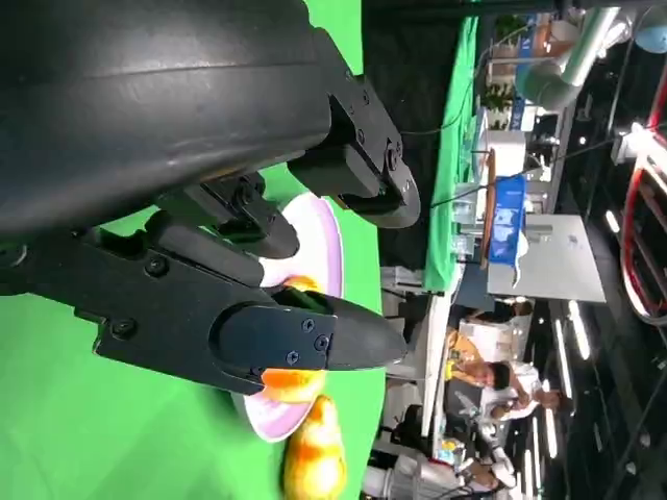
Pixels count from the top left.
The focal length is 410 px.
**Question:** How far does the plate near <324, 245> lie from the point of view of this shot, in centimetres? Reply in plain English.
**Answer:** From the lens, the plate near <324, 245> is about 40.1 cm away.

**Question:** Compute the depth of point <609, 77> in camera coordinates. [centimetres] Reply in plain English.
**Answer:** Looking through the camera, point <609, 77> is about 538.5 cm away.

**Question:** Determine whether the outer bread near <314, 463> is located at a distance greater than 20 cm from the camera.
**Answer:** yes

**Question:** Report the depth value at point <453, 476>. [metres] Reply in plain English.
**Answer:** The estimated depth of point <453, 476> from the camera is 2.504 m.

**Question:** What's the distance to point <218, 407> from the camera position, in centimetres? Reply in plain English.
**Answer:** The camera is separated from point <218, 407> by 27.1 cm.

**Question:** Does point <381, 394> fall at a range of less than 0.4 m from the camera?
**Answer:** no

